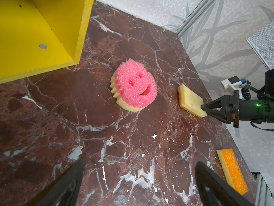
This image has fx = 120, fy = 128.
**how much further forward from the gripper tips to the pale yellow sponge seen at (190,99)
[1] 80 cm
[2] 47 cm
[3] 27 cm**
3

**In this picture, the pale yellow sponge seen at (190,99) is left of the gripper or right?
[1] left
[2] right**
2

